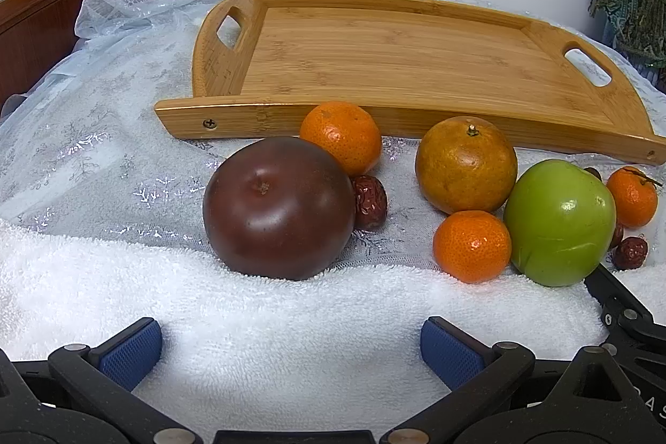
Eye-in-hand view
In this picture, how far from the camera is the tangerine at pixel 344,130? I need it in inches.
Around 7.5 inches.
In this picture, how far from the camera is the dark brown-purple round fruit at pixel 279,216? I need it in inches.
Around 6.0 inches.
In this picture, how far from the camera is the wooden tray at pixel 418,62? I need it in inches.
Around 11.6 inches.
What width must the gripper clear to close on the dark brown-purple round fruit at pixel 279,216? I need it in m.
Around 0.064 metres.
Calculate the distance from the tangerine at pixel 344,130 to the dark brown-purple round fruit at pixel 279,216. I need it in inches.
Around 2.6 inches.
